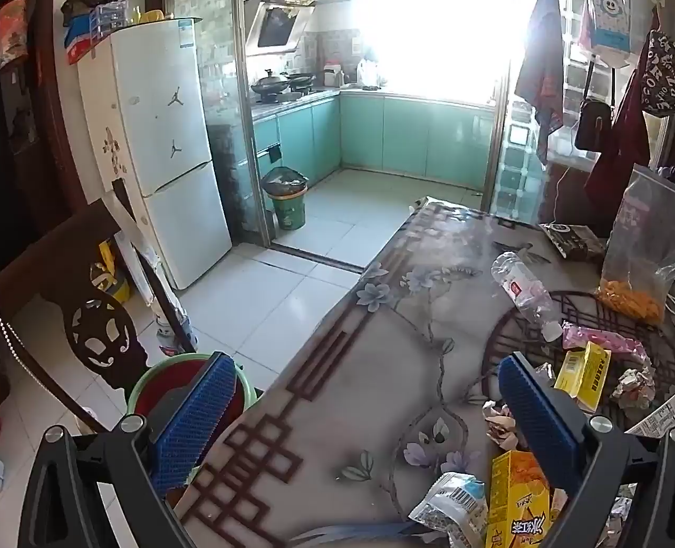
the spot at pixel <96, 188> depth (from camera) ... 1.536 meters
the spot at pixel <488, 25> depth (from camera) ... 1.946 meters
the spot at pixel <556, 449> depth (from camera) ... 0.060 meters
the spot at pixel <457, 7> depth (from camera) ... 1.970 meters
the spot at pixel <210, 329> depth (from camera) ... 1.513 meters
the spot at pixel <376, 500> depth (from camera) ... 0.283 meters
